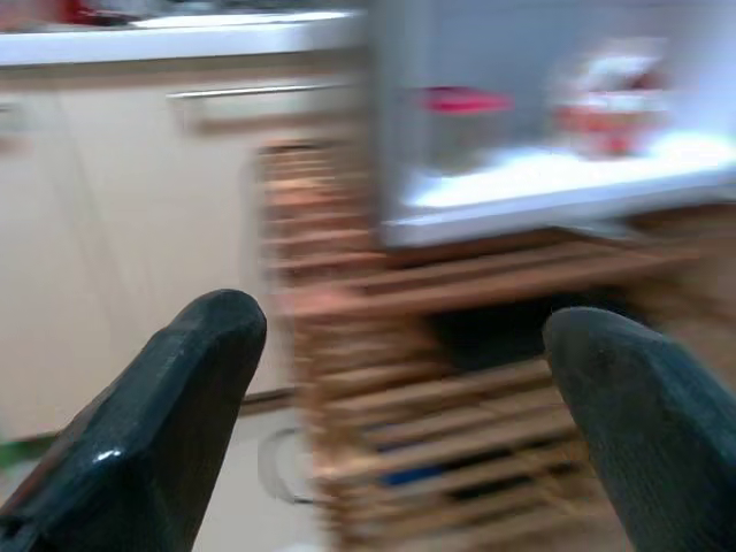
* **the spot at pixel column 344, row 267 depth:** 14 in
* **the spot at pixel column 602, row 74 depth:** 14 in
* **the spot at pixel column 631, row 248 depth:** 14 in
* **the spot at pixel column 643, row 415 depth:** 3 in
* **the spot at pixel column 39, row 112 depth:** 24 in
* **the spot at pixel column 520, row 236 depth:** 15 in
